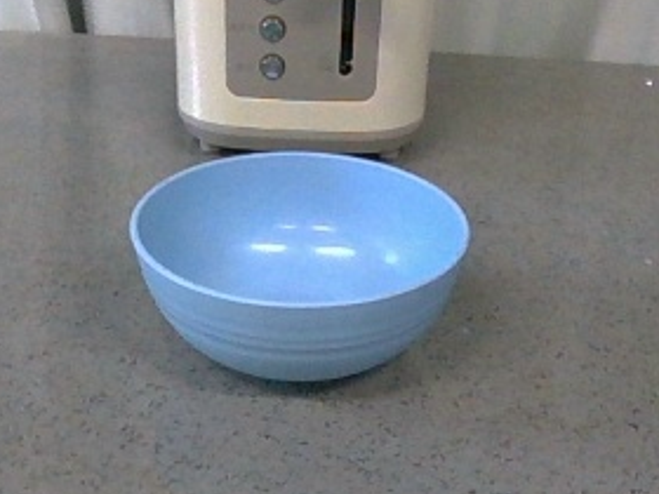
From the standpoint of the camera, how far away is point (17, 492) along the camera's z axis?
0.323 metres

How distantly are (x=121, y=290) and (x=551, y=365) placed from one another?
20.4 centimetres

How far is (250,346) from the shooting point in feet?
1.133

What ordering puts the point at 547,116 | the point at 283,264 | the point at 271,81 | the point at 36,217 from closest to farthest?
the point at 283,264 < the point at 36,217 < the point at 271,81 < the point at 547,116

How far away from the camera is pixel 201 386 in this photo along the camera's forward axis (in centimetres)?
38.6

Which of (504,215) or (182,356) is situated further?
(504,215)

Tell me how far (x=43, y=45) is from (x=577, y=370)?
562 mm

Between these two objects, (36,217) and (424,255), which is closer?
(424,255)

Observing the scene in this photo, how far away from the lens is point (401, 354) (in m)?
0.412

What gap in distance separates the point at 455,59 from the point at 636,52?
152 millimetres

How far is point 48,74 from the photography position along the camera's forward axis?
2.388ft

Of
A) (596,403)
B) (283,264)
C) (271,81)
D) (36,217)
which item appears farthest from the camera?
(271,81)

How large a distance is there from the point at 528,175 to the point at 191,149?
21.2 centimetres

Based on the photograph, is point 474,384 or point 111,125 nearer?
point 474,384

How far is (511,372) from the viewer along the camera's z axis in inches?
15.86

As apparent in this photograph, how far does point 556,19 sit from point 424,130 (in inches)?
8.82

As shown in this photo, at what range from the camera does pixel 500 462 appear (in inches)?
13.77

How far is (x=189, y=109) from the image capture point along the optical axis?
58.3 cm

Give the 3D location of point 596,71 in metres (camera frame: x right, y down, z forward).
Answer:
(0.220, -0.143, 0.791)

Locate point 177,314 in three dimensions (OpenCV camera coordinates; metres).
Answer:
(-0.058, 0.026, 0.356)

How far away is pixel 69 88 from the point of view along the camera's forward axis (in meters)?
0.703

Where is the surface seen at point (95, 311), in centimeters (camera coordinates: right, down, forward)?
(-10.8, 3.0, 43.4)

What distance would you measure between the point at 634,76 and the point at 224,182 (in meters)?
0.474
